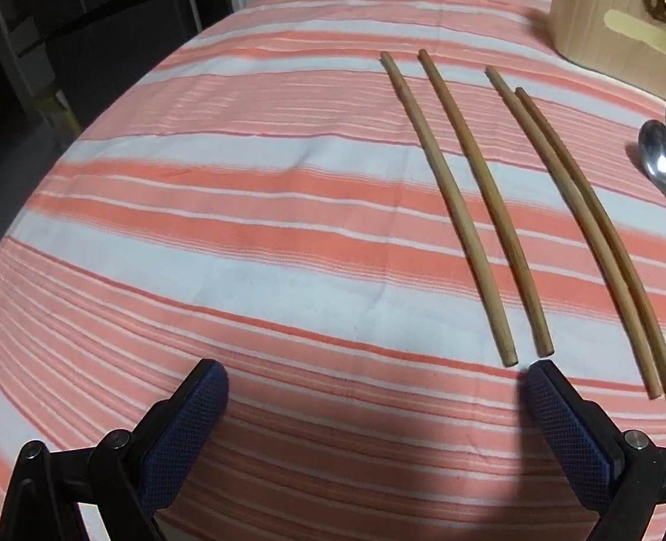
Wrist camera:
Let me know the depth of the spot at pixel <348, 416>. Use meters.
about 0.106 meters
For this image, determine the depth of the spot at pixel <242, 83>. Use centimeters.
about 23.6 centimeters
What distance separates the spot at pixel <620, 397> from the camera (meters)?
about 0.091 meters
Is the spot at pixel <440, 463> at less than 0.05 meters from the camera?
no
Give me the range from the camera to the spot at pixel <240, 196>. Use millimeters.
about 166 millimeters
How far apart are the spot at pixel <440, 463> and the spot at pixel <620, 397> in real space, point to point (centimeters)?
about 7.1 centimeters
